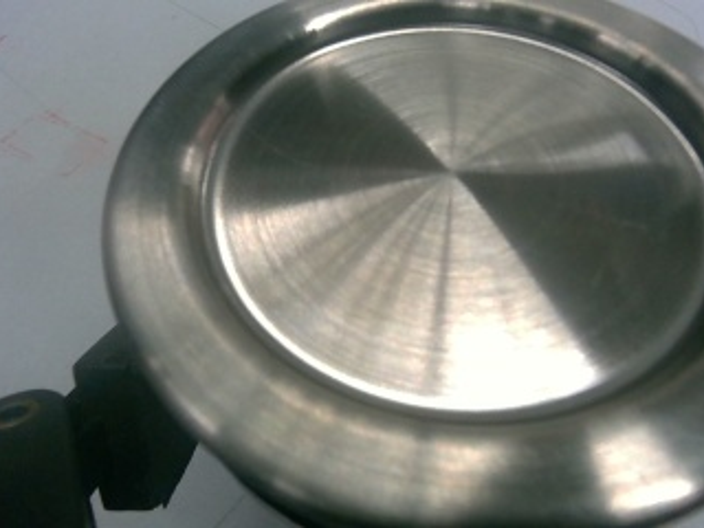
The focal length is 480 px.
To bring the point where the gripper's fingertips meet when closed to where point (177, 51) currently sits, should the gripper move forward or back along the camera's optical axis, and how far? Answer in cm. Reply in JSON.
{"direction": "forward", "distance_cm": 13.4}

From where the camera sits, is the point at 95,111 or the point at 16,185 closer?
the point at 16,185

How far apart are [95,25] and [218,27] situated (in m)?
0.068

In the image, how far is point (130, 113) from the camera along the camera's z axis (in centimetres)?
22.2

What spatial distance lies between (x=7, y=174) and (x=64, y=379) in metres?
0.103

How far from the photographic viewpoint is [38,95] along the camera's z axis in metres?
0.232

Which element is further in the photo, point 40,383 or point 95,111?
point 95,111

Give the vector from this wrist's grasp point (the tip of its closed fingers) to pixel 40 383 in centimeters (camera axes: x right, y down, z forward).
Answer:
(-11.3, 3.2, 4.4)

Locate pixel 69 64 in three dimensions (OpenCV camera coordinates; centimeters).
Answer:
(-14.1, -10.0, 24.4)

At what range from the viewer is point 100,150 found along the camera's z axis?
0.688ft

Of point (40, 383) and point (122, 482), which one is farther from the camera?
point (40, 383)

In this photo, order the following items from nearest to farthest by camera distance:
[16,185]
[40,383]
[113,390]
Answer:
[113,390]
[40,383]
[16,185]

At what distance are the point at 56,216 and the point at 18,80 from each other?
98 millimetres

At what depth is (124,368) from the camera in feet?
0.238

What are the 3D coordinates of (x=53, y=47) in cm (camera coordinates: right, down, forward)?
(-15.4, -11.2, 25.3)

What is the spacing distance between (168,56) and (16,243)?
0.388ft

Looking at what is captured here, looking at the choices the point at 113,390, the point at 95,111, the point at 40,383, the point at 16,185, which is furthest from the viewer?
the point at 95,111

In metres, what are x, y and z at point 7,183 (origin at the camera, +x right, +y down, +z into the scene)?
(-0.142, -0.033, 0.203)

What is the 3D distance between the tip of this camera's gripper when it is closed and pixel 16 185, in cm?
18.0

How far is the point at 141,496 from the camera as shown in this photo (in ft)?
0.257

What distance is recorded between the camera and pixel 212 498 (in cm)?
13.3

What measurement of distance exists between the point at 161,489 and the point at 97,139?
180 millimetres

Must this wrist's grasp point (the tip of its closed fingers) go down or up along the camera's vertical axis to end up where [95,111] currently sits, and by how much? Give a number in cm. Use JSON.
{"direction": "up", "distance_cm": 7.7}

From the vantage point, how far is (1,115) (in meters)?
0.226

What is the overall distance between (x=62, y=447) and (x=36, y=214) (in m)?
0.163

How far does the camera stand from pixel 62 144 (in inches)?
8.39

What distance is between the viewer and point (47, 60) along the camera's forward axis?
24.7 cm
